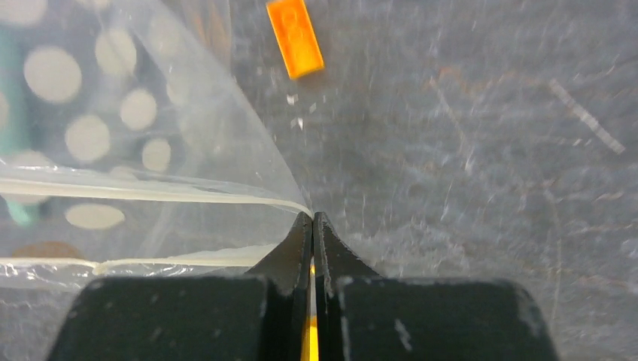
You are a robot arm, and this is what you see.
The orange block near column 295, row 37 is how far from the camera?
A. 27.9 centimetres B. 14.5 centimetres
A
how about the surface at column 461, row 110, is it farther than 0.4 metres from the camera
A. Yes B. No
B
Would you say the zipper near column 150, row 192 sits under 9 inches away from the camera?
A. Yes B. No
B
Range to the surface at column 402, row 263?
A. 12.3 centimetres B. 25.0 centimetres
B
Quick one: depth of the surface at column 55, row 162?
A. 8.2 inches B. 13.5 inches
B
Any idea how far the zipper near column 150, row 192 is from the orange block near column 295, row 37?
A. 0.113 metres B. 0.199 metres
B
